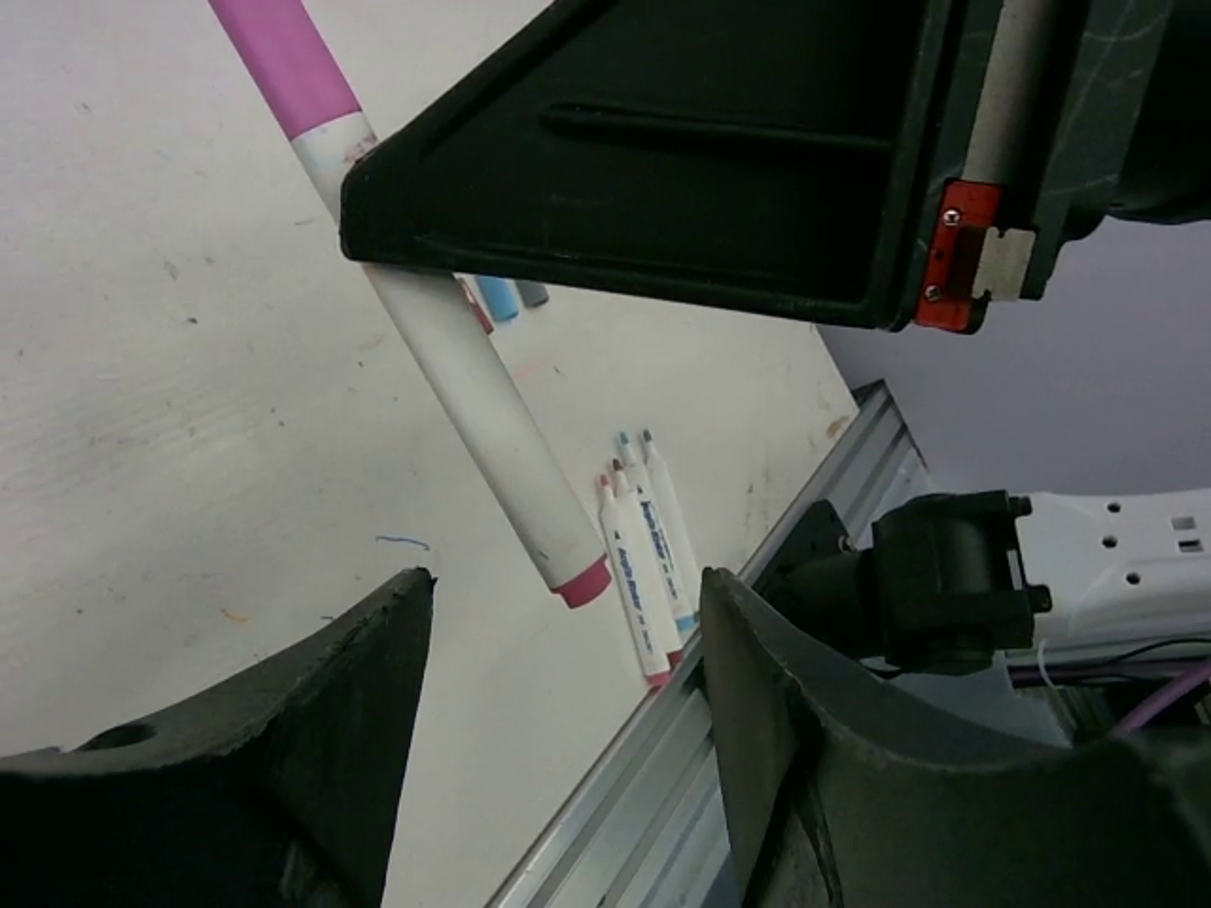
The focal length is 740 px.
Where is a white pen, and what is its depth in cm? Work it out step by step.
Pixel: (653, 661)
Opposite edges: (600, 483), (662, 686)
Apparent span = sqrt((662 - 600)**2 + (686 - 483)**2) = 212 px
Actual span ~ 10.8 cm
Distance from the camera = focal length * actual span / apparent span = 740 * 10.8 / 212 = 37.7 cm
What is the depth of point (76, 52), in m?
0.27
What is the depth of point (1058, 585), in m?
0.34
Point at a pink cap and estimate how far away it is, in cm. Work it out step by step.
Pixel: (288, 57)
Opposite edges: (252, 74), (319, 35)
Apparent span = sqrt((319 - 252)**2 + (74 - 35)**2) = 78 px
Actual span ~ 1.1 cm
Distance from the camera = focal length * actual span / apparent span = 740 * 1.1 / 78 = 10.4 cm
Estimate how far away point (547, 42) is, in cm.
10.1
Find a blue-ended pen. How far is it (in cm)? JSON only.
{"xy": [498, 294], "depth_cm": 37.2}
